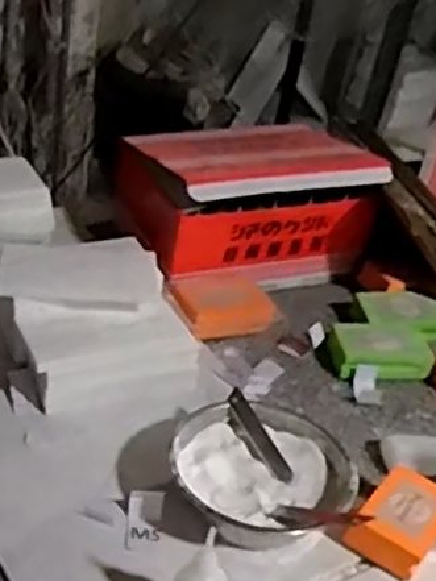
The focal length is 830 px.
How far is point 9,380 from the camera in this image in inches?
29.95

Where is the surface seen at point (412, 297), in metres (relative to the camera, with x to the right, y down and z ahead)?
(0.208, 0.012, 0.948)

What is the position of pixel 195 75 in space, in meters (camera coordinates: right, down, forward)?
(-0.070, -0.560, 2.359)

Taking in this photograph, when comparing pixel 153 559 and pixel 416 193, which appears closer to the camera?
pixel 153 559

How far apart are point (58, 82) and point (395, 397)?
4.702 ft

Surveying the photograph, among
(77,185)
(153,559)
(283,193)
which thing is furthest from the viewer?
(77,185)

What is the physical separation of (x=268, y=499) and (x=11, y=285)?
0.301 m

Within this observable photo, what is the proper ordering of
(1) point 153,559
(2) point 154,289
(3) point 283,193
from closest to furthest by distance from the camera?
1. (1) point 153,559
2. (2) point 154,289
3. (3) point 283,193

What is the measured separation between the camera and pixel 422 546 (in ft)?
2.104

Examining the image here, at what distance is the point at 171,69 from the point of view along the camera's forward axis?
2312 millimetres

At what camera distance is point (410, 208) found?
89.0 cm

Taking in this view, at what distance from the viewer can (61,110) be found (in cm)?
214.3

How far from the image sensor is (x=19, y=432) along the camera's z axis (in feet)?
2.368

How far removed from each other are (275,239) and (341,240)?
8.4 cm

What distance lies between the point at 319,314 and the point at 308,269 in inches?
2.03

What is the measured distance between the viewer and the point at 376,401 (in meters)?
0.831

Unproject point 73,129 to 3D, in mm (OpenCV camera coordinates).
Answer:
(-394, -425, 2298)

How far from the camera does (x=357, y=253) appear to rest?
98.2 cm

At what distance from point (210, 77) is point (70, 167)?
44.7cm

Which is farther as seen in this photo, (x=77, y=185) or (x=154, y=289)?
(x=77, y=185)

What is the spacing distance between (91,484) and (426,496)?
272mm

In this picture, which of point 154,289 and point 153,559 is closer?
point 153,559

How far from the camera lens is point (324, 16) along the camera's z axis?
274.5cm
